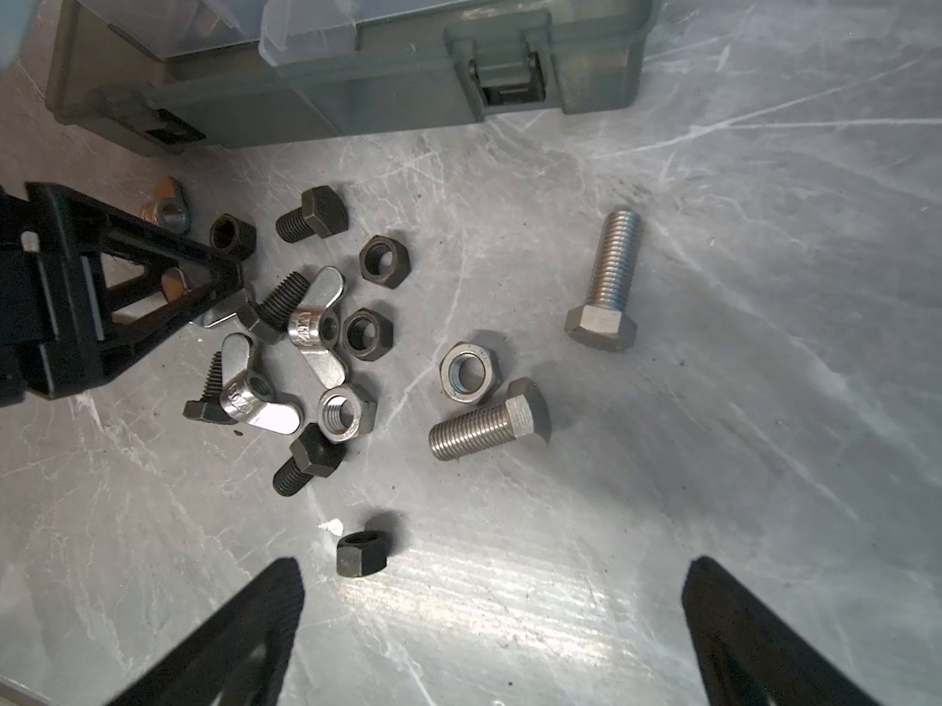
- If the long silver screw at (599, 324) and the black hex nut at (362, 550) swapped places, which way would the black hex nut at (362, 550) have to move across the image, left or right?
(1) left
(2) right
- 2
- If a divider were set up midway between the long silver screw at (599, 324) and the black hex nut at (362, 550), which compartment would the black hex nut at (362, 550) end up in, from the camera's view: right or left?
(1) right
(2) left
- 2
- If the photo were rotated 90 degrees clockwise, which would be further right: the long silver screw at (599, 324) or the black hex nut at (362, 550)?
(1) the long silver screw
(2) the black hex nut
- 1
